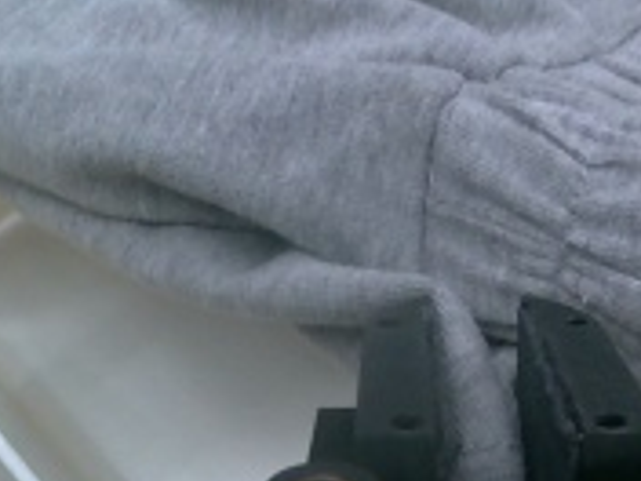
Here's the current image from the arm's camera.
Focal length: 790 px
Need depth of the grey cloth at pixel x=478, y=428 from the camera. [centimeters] roughly 9.2 centimeters
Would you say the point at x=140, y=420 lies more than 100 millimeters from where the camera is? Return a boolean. true
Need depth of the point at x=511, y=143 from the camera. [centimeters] roughly 11.1 centimeters
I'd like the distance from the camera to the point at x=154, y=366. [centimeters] roughly 21.9 centimeters
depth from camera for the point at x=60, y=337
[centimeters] roughly 22.3 centimeters
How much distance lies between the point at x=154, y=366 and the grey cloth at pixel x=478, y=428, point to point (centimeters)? roughly 14.3 centimeters
